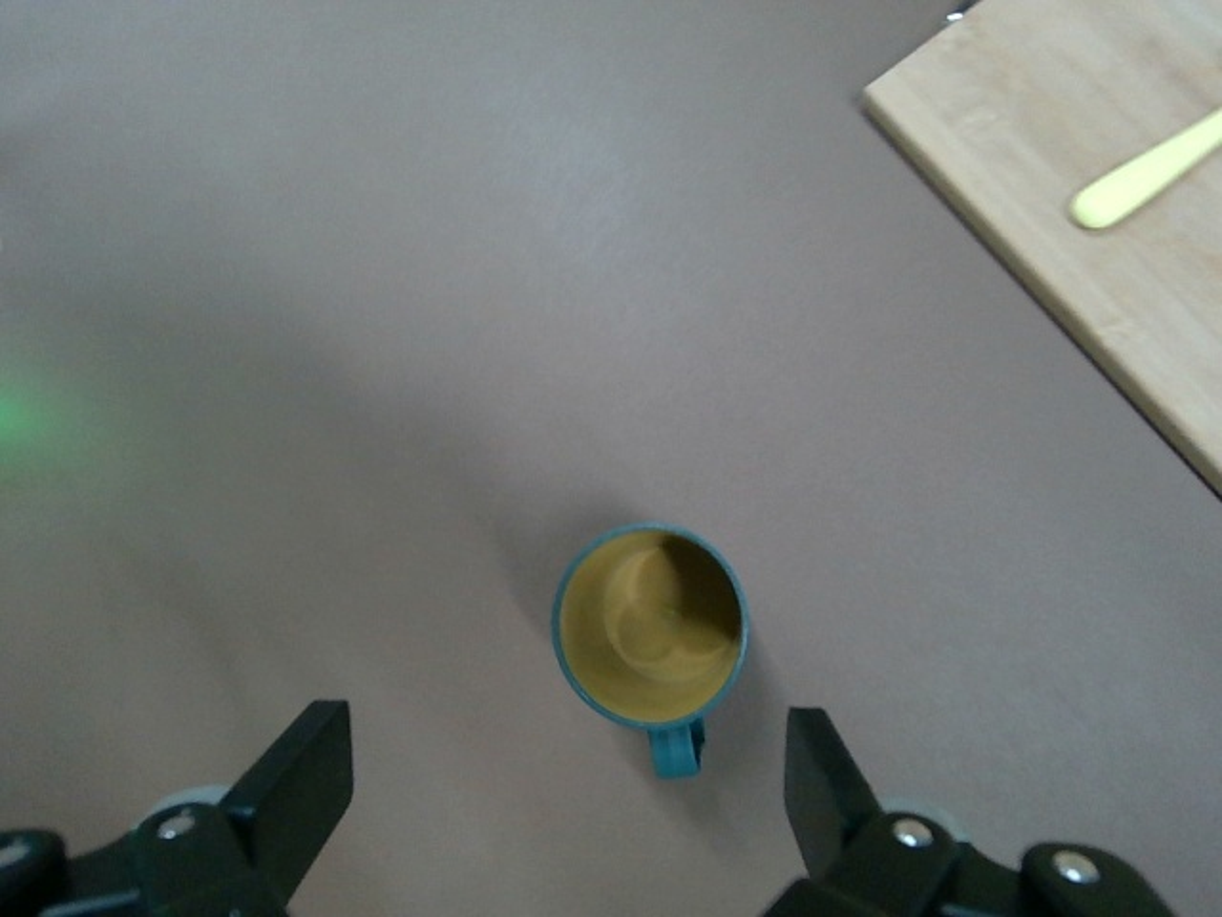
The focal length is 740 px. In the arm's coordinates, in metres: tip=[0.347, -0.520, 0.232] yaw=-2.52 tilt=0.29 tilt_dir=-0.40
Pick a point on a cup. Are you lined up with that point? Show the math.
Cup: pixel (650, 631)
Going straight down, the gripper lands at: (668, 653)
Error right in the picture ≈ -0.010 m
Error up in the picture ≈ 0.012 m
Picture right, in the arm's axes = (cos(yaw), sin(yaw)) = (cos(-2.52), sin(-2.52)) = (-0.813, -0.582)
Picture up, in the arm's axes = (-sin(yaw), cos(yaw)) = (0.582, -0.813)
Move = error right × picture right + error up × picture up = -0.010 × (-0.813, -0.582) + 0.012 × (0.582, -0.813) = (0.015, -0.004) m
Goal = tip + move = (0.347, -0.520) + (0.015, -0.004) = (0.362, -0.524) m
Distance to move = √(0.015² + (-0.004)²) = 0.016 m
Lined up (within 0.02 m)? 0.016 < 0.02, so yes
